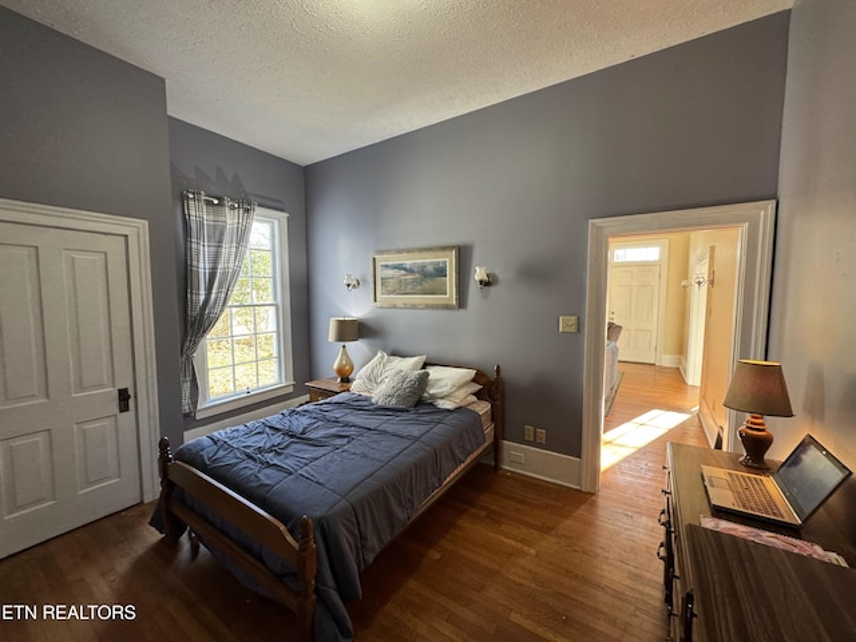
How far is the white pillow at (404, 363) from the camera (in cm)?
336.5
